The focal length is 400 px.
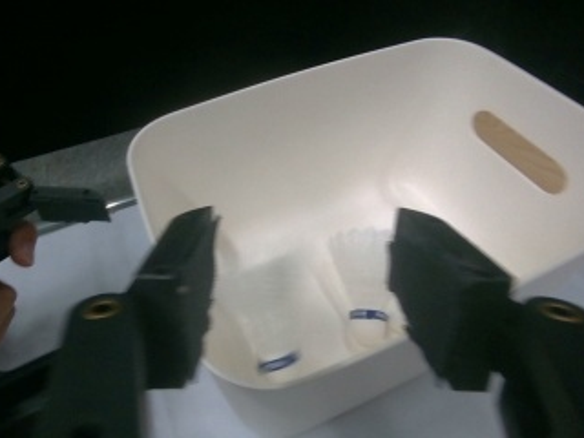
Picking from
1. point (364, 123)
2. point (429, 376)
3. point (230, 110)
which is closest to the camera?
point (230, 110)

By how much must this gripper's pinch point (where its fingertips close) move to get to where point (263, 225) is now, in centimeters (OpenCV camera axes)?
(-2.7, -0.1, 24.7)

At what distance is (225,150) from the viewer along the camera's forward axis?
0.286 m

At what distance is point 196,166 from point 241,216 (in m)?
0.074

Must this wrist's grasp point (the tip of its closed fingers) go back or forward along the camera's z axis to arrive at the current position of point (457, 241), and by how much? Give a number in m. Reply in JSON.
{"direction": "back", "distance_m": 0.030}

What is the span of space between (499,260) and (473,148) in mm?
93

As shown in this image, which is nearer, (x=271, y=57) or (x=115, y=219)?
(x=115, y=219)

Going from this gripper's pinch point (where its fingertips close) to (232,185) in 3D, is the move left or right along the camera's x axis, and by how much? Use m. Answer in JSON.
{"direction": "left", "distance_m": 0.048}

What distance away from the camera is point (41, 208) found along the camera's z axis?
0.715ft

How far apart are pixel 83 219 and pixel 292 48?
116.1 cm

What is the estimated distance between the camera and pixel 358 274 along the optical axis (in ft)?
1.119

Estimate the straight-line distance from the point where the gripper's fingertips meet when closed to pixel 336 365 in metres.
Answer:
0.064

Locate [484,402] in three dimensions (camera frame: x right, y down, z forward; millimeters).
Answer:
(132, 127, 282)

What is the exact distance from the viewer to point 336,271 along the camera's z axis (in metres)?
0.345

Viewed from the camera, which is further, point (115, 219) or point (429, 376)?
point (115, 219)

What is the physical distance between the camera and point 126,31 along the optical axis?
101.5 centimetres

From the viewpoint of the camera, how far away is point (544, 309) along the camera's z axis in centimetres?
6.9

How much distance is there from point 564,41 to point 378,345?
1466 mm

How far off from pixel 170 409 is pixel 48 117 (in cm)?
111.3

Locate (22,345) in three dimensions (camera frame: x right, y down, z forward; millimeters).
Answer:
(-217, 102, 303)

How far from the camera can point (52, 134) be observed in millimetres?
1136

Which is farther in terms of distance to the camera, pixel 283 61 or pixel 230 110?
pixel 283 61

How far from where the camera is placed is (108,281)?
33.9cm

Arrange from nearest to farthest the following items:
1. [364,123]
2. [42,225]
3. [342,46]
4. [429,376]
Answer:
[429,376], [364,123], [42,225], [342,46]

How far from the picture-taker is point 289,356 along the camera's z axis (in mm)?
299

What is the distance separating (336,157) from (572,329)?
0.296 m

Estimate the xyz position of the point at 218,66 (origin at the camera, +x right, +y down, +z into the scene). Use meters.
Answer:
(-0.226, -0.465, 1.192)
